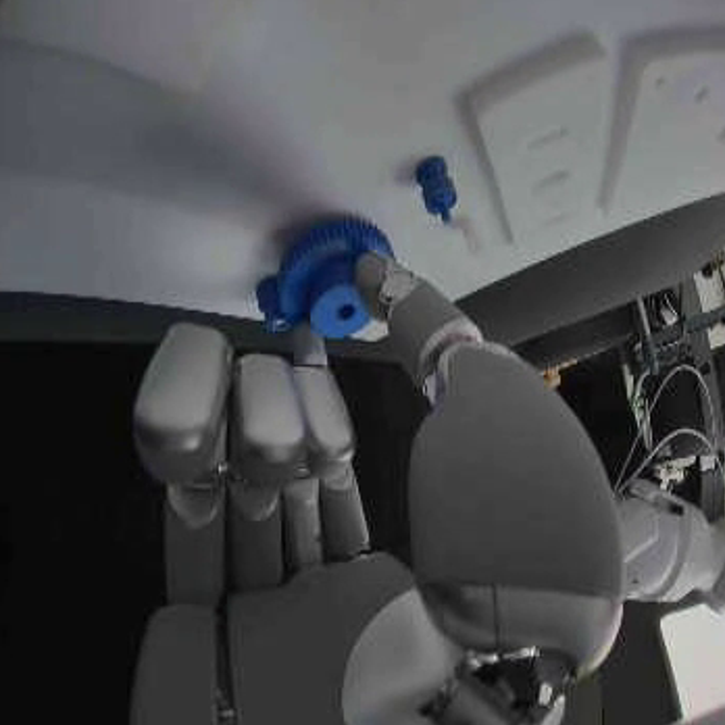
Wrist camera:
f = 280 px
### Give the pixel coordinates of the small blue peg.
(436, 186)

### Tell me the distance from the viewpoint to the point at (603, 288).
0.319 metres.

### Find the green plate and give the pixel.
I don't see any green plate in this image.

